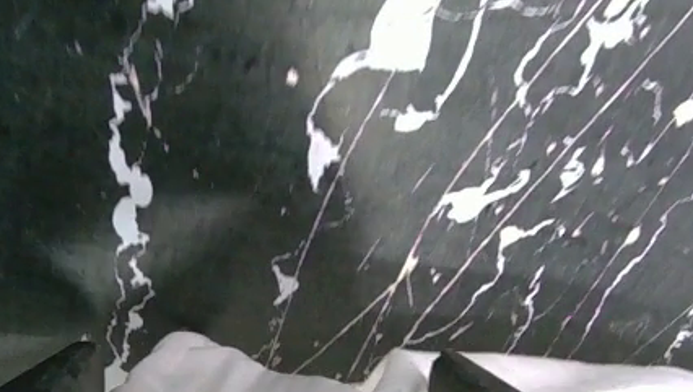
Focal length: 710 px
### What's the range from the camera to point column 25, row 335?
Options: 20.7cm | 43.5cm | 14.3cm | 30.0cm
14.3cm

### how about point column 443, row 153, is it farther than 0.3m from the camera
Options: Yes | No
No

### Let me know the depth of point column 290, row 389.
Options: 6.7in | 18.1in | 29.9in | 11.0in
6.7in

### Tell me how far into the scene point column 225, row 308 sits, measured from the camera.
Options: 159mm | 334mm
159mm

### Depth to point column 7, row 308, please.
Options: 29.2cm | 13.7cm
13.7cm

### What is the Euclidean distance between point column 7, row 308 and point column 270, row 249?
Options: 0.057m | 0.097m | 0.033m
0.057m

